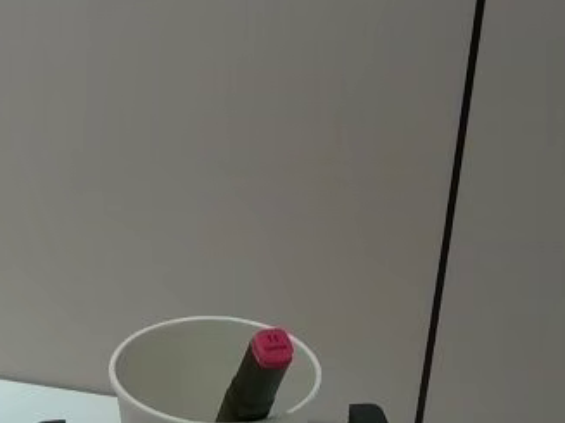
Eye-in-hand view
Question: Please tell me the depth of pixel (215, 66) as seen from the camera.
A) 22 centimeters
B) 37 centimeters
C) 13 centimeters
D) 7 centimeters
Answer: B

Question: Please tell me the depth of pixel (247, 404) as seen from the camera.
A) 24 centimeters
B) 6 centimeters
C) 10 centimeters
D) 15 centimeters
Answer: A

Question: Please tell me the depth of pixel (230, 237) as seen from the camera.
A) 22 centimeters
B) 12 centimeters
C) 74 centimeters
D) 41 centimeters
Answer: D

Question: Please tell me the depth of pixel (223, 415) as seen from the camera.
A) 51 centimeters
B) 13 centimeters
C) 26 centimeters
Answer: C

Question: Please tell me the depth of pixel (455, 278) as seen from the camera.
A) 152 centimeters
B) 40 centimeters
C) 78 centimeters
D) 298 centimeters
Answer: B

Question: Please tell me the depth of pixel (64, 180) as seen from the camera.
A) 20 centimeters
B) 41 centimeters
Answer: B

